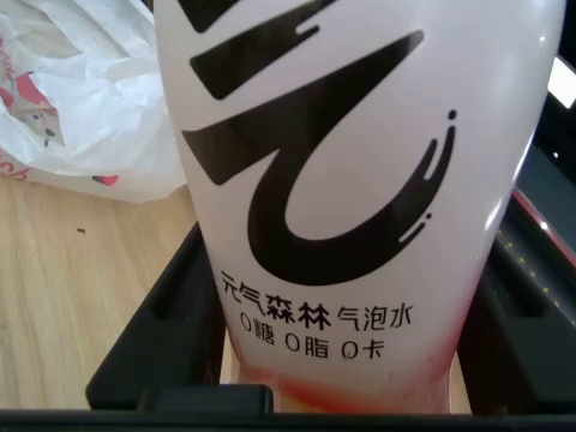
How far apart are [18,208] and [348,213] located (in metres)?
0.243

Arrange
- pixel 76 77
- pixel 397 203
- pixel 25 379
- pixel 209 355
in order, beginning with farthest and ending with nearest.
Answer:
1. pixel 76 77
2. pixel 25 379
3. pixel 209 355
4. pixel 397 203

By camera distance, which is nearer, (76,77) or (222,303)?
(222,303)

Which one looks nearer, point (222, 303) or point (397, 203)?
point (397, 203)

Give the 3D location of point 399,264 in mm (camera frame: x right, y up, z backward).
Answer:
(19, -8, -65)

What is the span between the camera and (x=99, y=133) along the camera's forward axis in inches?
8.63

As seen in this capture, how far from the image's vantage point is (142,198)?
1.024 feet

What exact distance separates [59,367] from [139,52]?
0.319 metres

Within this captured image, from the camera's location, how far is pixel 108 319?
0.244 meters

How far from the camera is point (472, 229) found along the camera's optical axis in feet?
0.215

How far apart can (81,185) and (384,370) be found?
0.825ft

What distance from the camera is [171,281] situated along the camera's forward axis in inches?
3.56

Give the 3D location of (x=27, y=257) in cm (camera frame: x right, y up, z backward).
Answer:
(-14.3, -2.3, -22.2)

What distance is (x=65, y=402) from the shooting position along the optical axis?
7.47 inches

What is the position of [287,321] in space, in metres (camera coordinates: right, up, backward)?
(0.000, -0.020, -0.074)

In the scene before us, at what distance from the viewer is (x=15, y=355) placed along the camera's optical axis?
0.184 m

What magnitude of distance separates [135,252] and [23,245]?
0.091 metres

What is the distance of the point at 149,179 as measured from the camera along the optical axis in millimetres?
262

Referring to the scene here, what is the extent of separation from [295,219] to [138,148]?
0.636ft

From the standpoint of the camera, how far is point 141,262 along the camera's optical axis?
0.308 m

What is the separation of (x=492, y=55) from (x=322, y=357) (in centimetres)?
5.9

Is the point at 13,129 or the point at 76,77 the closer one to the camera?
the point at 13,129

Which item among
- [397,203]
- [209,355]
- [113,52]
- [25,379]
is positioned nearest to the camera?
[397,203]
